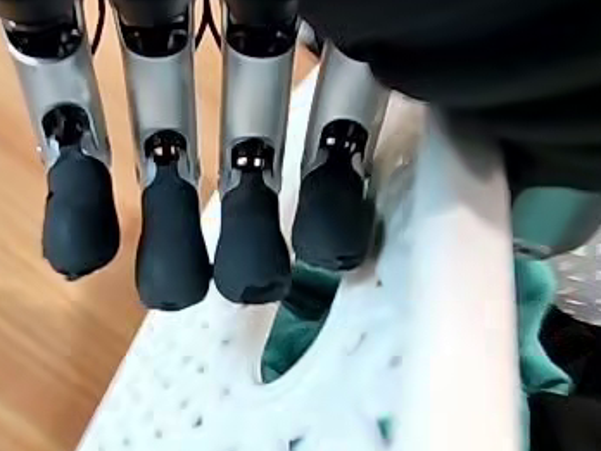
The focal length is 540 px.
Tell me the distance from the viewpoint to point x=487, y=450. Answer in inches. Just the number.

2.6

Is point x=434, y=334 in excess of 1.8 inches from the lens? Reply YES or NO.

YES.

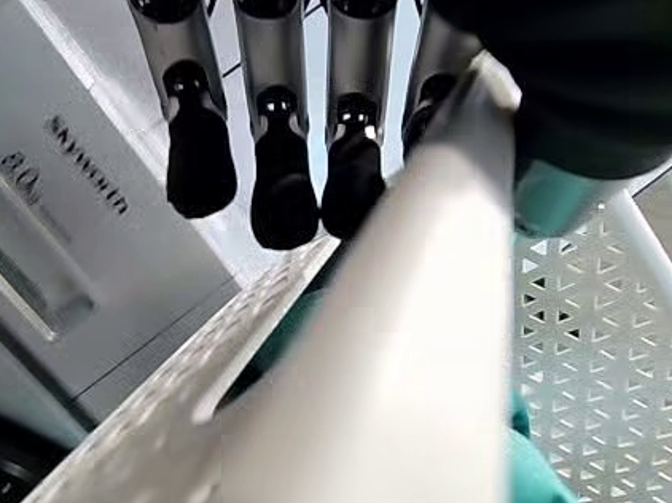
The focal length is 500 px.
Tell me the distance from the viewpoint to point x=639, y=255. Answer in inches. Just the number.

9.0

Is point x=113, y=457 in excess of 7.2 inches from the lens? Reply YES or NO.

NO.

